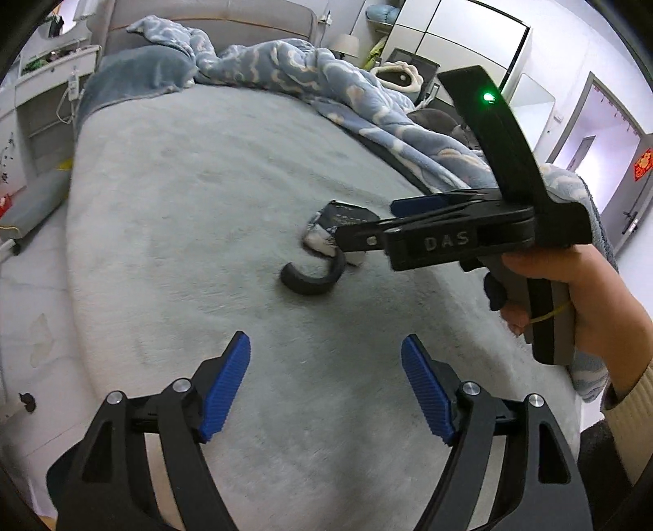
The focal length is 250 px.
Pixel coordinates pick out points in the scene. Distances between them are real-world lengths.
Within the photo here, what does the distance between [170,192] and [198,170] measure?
0.051m

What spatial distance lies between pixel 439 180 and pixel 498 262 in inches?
11.94

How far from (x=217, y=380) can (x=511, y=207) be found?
14.7 centimetres

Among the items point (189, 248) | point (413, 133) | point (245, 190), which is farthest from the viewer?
point (413, 133)

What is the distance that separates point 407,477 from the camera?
106mm

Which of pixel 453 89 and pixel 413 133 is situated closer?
pixel 453 89

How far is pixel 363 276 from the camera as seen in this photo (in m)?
0.208

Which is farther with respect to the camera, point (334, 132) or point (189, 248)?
point (334, 132)

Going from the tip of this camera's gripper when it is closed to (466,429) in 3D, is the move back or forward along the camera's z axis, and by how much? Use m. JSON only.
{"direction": "back", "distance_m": 0.077}

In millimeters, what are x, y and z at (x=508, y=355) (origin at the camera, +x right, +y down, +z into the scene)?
(188, 87, 194)

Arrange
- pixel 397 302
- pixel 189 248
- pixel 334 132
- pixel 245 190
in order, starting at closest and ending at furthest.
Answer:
1. pixel 189 248
2. pixel 397 302
3. pixel 245 190
4. pixel 334 132

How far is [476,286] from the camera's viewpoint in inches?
10.01

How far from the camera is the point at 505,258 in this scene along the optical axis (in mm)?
110

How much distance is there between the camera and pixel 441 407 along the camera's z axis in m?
0.067

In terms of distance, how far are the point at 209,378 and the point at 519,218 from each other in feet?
0.472

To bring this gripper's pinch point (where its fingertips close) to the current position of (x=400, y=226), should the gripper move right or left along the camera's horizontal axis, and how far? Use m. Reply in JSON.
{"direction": "right", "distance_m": 0.037}

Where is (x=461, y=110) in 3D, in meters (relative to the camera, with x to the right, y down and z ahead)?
(0.070, -0.081, 0.094)

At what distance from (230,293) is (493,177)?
441mm

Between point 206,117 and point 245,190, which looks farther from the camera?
point 206,117

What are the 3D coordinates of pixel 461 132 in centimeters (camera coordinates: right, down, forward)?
(39.1, -39.4, 55.8)

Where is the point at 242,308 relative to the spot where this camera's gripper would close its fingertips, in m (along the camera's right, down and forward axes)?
(-0.054, -0.010, 0.028)

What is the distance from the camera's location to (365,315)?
0.599 feet

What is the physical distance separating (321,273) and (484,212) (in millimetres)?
129

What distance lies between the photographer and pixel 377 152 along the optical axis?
45.6 cm

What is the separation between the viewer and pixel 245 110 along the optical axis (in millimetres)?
450

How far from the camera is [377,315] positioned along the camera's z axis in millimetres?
185

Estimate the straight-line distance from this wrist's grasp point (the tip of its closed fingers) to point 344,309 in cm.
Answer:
5.2
